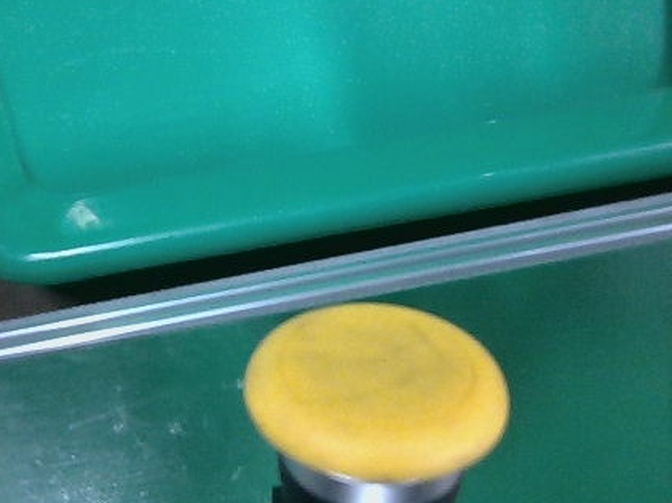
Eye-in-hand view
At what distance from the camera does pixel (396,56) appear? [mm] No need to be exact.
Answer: It's about 224mm away.
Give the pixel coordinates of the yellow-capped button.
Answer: (379,393)
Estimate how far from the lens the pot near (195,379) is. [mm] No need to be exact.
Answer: I don't see any pot in this image.
